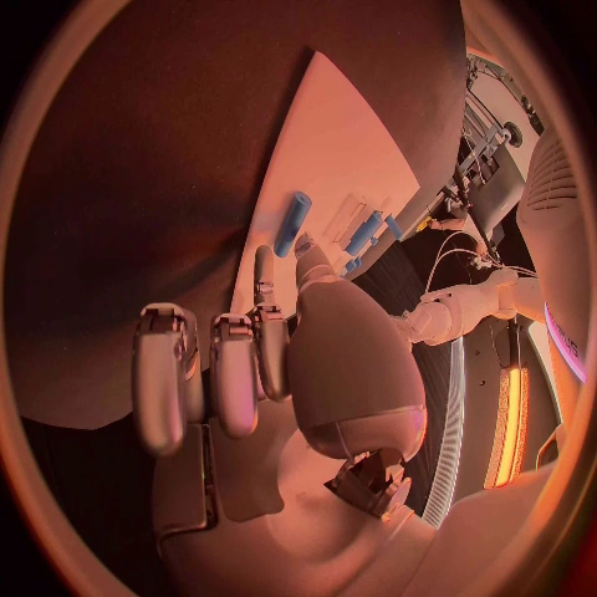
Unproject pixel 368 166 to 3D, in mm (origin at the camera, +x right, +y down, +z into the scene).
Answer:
(74, -104, 135)

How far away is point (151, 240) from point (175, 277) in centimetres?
3.7

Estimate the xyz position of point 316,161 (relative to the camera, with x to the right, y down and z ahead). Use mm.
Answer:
(16, -76, 100)

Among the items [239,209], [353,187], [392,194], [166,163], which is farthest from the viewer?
[392,194]

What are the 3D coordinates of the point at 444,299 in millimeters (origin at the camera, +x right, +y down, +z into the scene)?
(375, 3, 315)

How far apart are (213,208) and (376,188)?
7.47 inches

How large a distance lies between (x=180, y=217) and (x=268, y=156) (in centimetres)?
5.7

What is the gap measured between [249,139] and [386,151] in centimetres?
14.1

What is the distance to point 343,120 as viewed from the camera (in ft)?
0.268

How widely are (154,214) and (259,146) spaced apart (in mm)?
62

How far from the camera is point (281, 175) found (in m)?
0.095

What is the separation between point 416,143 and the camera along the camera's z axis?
146mm

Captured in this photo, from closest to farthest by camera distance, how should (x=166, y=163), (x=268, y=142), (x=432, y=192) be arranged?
1. (x=166, y=163)
2. (x=268, y=142)
3. (x=432, y=192)

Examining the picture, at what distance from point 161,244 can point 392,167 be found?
237mm

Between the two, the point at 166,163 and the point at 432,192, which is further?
the point at 432,192

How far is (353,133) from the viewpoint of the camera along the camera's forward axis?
0.095 metres

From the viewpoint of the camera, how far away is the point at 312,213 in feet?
0.486

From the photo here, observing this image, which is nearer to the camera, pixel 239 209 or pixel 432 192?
pixel 239 209

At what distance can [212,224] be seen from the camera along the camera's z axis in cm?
9.5

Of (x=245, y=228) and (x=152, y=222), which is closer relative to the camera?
(x=152, y=222)

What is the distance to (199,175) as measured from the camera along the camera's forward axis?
6.7 centimetres

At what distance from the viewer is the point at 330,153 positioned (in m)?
0.101

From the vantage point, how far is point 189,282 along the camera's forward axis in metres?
0.118
